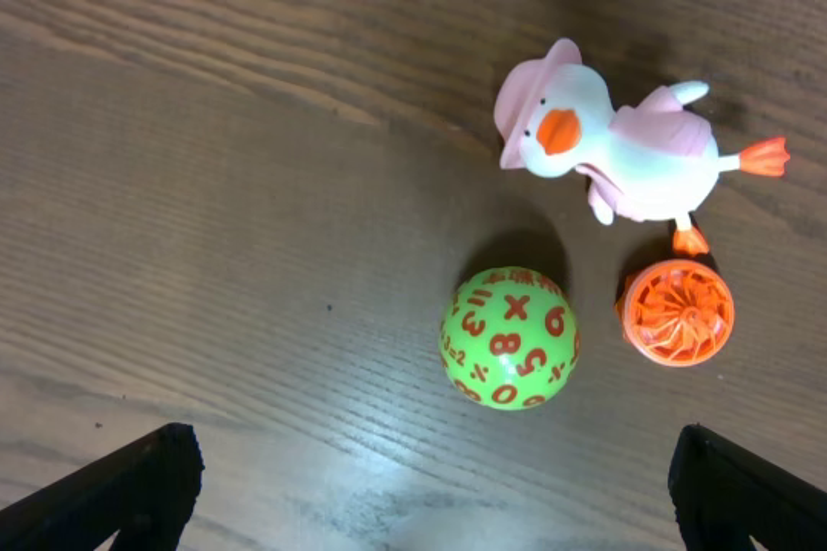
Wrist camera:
### After trading the spots of the green ball and the orange ribbed wheel, which way would the green ball have moved in the picture, right or left?
right

### If the box drawn around the green ball is expanded until it covers the orange ribbed wheel too, which vertical edge of the box stays where it was, the left or right one?
left

